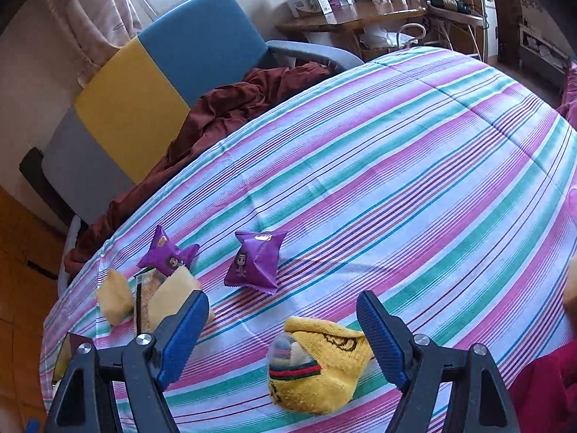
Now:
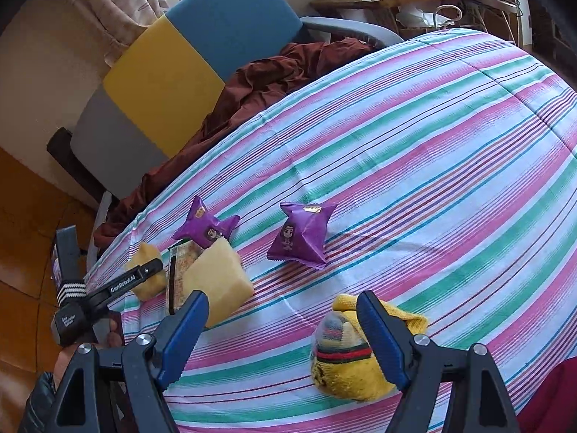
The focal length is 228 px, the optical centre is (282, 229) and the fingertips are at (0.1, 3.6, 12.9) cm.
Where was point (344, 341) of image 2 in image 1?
[292, 360]
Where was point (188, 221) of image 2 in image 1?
[151, 250]
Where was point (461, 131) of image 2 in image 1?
[413, 151]
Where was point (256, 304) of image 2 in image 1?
[217, 328]
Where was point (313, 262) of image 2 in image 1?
[266, 287]
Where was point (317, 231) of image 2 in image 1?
[268, 258]
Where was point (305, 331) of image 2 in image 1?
[264, 352]
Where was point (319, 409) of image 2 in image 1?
[283, 424]
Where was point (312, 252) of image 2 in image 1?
[264, 278]
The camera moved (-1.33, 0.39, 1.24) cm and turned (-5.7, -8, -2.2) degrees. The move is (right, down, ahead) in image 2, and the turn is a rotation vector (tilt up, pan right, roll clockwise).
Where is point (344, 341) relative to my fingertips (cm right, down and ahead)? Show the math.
Match in image 1: (292, 360)
Lens distortion: too large to triangulate
Depth ≈ 10.9 cm
Right of the camera ≈ 3.3 cm
Down from the camera ≈ 6.1 cm
Offset = (right, down, depth) - fingertips = (3.3, 6.1, 10.9) - (0.1, 3.6, 12.9) = (3.2, 2.5, -2.0) cm
If I closed now, would that point be between the fingertips? maybe
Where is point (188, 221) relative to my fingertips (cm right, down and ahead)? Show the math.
Match in image 1: (151, 250)
Lens distortion: too large to triangulate
Depth ≈ 24.6 cm
Right of the camera ≈ -10.8 cm
Down from the camera ≈ -0.9 cm
Offset = (right, down, depth) - fingertips = (-10.8, -0.9, 24.6) - (0.1, 3.6, 12.9) = (-10.9, -4.5, 11.7) cm
If I closed now, would that point be between the fingertips? no
